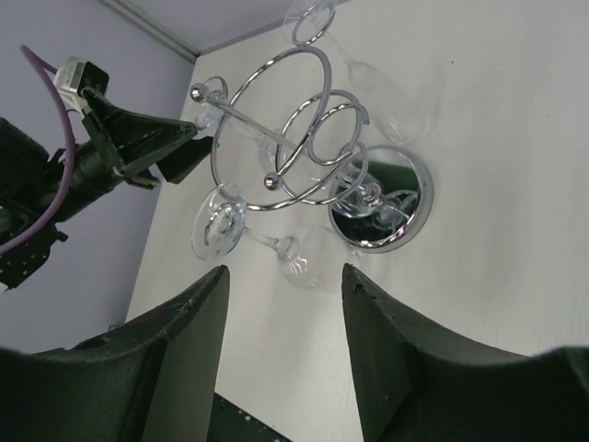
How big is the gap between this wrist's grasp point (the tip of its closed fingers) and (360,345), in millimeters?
49

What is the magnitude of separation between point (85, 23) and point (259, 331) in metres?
0.756

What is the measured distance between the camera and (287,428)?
496 mm

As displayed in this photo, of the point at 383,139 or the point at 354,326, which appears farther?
the point at 383,139

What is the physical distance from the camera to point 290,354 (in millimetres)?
523

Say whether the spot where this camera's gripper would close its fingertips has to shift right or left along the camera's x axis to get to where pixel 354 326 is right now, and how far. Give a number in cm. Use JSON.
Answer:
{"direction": "right", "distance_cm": 2.4}

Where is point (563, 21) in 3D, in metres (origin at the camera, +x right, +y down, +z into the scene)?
(0.301, -0.226, 0.400)

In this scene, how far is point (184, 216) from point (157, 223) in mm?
106

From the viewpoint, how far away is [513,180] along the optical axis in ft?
1.288

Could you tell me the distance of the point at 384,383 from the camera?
84mm

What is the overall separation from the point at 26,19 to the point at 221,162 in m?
0.469

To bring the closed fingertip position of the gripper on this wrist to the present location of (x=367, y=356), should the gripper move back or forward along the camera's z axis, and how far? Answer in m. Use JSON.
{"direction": "back", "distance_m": 0.049}

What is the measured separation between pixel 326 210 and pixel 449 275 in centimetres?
20.4

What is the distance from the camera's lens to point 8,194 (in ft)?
1.169

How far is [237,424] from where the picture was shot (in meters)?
0.548

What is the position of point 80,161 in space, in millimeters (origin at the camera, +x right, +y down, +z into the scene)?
(-224, -65, 374)

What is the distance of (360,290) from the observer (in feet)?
0.372

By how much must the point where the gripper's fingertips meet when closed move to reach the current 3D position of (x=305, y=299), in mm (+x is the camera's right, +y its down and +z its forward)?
(19, 91, 383)

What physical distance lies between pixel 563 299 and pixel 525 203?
0.103 meters

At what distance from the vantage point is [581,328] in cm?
32.8

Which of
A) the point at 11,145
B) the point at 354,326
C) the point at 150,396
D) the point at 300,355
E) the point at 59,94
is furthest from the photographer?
the point at 300,355

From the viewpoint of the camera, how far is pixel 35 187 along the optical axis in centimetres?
36.9

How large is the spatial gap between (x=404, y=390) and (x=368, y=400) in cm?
3.4

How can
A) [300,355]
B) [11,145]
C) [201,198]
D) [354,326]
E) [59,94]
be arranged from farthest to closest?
[201,198], [300,355], [59,94], [11,145], [354,326]

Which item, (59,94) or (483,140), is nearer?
(59,94)

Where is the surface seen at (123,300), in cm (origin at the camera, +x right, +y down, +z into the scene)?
(-42.6, 19.1, 89.5)

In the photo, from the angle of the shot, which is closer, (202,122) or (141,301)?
(202,122)
